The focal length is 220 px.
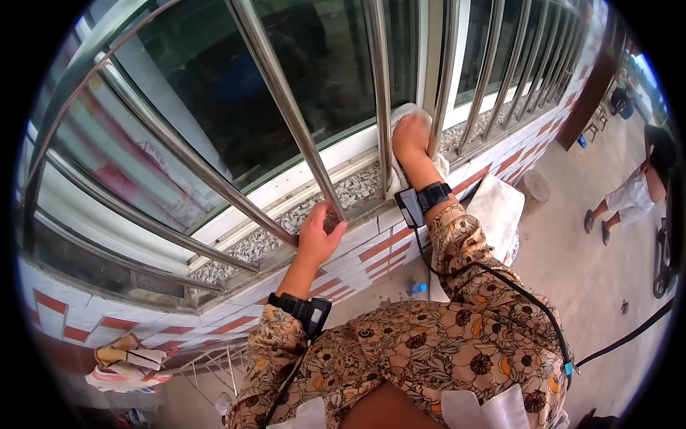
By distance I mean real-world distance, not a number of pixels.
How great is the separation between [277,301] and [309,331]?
7.6cm

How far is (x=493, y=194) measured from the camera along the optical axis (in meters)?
0.638

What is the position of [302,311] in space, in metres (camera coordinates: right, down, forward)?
(-0.083, 0.161, 0.350)

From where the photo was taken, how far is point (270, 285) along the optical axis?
0.456m

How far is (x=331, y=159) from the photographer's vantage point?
1.509 feet

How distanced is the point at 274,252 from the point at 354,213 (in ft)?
0.590

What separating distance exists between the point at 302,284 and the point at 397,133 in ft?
1.091

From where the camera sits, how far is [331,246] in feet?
1.228

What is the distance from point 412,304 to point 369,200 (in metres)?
0.228

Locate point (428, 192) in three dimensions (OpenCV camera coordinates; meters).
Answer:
(0.136, -0.044, 0.360)

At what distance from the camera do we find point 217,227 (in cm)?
43.7

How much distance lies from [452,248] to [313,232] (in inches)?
9.34

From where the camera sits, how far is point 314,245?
14.47 inches

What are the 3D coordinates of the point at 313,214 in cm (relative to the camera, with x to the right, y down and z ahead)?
(-6.2, -0.7, 37.1)

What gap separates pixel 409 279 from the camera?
1.320 metres

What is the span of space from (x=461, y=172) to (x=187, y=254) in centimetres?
75.0

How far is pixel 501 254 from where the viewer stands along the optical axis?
1.974ft

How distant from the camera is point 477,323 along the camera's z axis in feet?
0.598
